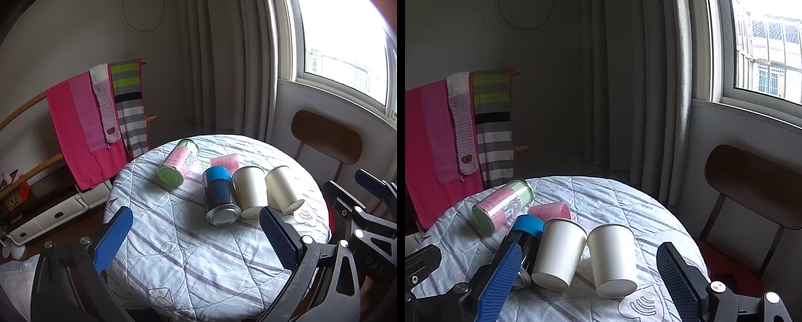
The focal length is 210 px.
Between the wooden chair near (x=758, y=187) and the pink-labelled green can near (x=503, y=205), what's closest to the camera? the pink-labelled green can
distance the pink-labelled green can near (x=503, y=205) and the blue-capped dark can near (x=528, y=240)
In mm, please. 127 millimeters
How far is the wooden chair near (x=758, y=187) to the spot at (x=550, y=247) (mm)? 673 millimeters
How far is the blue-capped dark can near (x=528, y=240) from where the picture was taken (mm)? 278 millimeters
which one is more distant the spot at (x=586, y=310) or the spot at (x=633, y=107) the spot at (x=633, y=107)
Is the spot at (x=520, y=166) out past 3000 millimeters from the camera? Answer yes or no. no
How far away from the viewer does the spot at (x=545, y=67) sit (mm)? 1397 millimeters
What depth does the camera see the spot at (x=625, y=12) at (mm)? 911 millimeters
